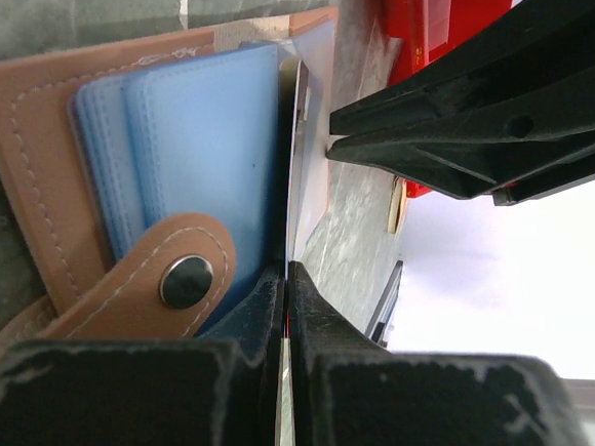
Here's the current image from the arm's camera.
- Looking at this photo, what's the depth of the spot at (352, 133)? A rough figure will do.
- 0.18 m
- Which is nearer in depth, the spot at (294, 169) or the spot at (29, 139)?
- the spot at (29, 139)
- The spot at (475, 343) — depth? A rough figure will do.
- 0.78 m
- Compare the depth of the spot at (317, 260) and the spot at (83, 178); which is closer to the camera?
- the spot at (83, 178)
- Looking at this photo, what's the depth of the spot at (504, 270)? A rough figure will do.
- 0.71 m
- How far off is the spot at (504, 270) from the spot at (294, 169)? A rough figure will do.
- 0.67 m
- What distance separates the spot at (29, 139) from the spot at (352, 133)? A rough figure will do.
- 0.14 m
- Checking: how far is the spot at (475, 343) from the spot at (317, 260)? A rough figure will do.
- 0.66 m
